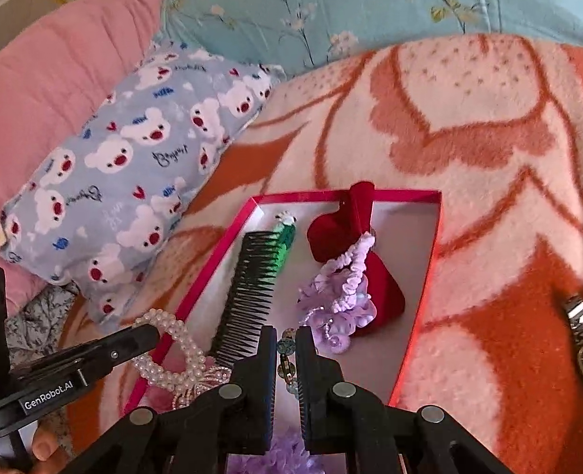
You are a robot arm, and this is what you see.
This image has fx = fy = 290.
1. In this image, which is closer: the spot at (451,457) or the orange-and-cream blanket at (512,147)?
the spot at (451,457)
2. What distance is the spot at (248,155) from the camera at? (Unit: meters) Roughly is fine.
I'd say 0.46 meters.
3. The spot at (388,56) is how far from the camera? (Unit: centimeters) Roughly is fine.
It's roughly 34 centimeters from the lens.
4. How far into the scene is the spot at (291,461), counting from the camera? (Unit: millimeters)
About 127 millimeters from the camera.
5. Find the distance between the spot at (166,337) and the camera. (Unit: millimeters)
The camera is 251 millimeters from the spot at (166,337).
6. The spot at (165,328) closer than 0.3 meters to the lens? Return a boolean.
true
